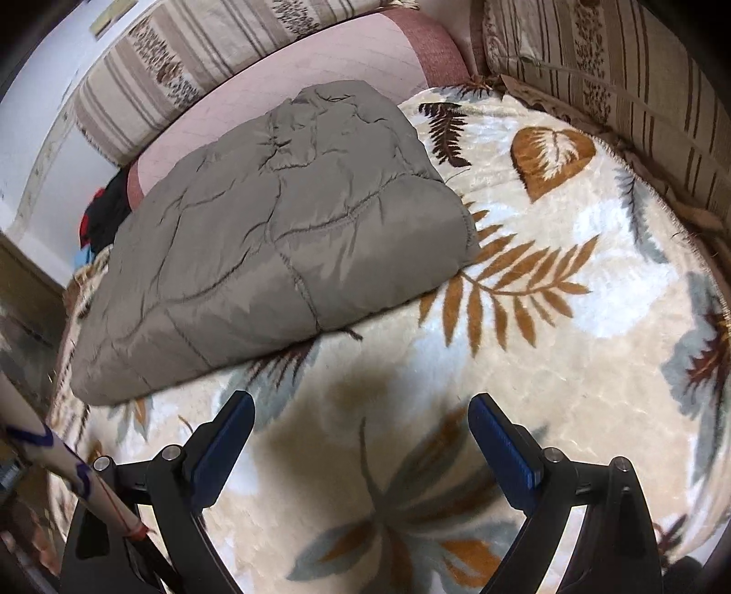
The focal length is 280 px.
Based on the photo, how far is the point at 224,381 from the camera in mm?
231

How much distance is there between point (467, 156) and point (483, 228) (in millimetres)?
111

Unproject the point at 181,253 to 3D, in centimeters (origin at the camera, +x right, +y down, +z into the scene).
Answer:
(-12.6, -4.4, 16.5)

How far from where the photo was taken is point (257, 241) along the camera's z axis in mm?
150

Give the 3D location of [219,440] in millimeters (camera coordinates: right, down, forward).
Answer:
(-46, 40, 77)

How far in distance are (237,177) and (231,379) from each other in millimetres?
176

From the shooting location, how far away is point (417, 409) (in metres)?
0.162

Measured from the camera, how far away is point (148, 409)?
253mm

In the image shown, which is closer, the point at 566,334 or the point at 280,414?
the point at 566,334

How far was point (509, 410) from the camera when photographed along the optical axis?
13.6cm

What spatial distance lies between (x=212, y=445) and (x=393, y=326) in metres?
0.147

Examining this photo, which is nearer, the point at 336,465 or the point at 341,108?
the point at 336,465

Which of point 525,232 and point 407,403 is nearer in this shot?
point 407,403

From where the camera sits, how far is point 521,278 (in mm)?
173

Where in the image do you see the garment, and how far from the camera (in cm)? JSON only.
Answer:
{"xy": [274, 238], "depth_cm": 14.8}

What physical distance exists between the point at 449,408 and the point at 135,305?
0.728 feet

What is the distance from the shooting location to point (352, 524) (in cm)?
13.8

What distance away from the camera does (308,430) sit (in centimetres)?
18.1

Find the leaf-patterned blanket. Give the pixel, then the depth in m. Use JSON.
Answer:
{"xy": [571, 297], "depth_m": 0.149}

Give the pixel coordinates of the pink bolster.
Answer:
(320, 60)
